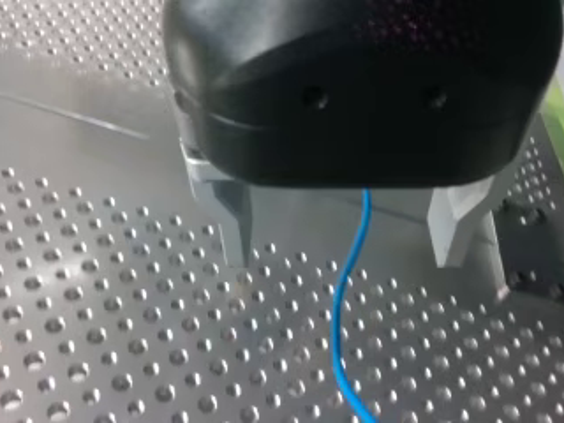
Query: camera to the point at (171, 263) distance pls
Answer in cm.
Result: 30.4 centimeters
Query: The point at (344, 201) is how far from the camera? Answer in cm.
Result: 38.0 centimeters
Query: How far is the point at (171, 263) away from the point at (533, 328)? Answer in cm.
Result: 22.8 centimeters
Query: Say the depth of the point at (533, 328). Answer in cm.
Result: 33.3 centimeters
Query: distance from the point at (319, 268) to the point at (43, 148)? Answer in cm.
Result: 18.8 centimeters
